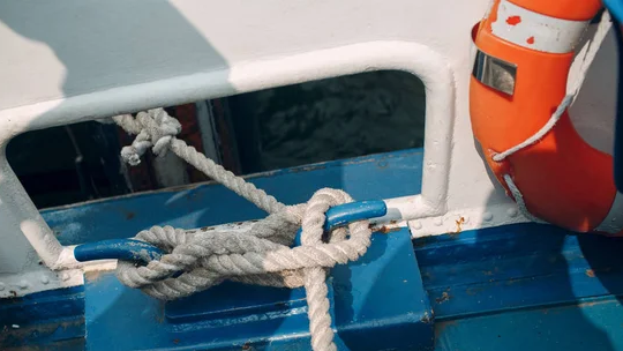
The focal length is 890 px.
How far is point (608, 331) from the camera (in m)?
1.272
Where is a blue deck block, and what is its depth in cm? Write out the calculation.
Location: (259, 322)
Opposite edges: (89, 346), (425, 301)
Apparent size = √((425 − 89)² + (346 − 301)²) = 339 px
Physical size ≈ 47.2 cm
Depth = focal length × physical size / apparent size = 890 × 47.2 / 339 = 123.9 cm
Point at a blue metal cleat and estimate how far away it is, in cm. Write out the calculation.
Location: (155, 252)
Opposite edges: (76, 256), (385, 208)
Apparent size = √((385 − 76)² + (256 − 208)²) = 313 px
Physical size ≈ 41.1 cm
Depth = focal length × physical size / apparent size = 890 × 41.1 / 313 = 116.9 cm
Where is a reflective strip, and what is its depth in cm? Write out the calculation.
Location: (495, 73)
Opposite edges: (474, 59), (513, 86)
Apparent size = √((513 − 474)² + (86 − 59)²) = 47 px
Physical size ≈ 5.8 cm
Depth = focal length × physical size / apparent size = 890 × 5.8 / 47 = 109.8 cm
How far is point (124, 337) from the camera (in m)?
1.257
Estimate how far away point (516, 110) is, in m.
1.124
